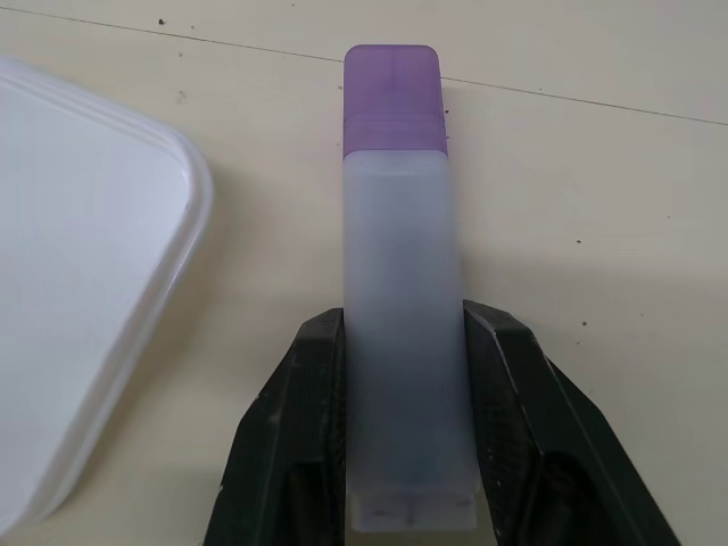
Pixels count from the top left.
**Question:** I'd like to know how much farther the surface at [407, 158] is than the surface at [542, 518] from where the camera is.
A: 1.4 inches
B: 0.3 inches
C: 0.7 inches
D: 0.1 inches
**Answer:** A: 1.4 inches

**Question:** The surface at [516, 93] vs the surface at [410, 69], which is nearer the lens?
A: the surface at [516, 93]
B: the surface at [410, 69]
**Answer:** B: the surface at [410, 69]

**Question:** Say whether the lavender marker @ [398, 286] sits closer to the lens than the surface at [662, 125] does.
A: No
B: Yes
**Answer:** B: Yes

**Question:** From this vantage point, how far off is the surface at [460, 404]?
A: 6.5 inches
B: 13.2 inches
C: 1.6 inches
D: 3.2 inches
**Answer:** D: 3.2 inches

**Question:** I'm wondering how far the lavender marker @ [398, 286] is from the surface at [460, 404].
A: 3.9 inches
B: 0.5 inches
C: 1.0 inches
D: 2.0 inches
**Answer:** C: 1.0 inches

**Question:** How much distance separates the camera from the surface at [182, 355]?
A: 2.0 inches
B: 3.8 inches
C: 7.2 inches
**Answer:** B: 3.8 inches

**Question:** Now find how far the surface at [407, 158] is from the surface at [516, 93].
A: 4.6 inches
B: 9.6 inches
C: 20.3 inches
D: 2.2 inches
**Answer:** D: 2.2 inches

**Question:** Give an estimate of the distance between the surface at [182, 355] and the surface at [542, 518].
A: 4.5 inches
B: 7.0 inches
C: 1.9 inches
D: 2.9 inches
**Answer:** D: 2.9 inches

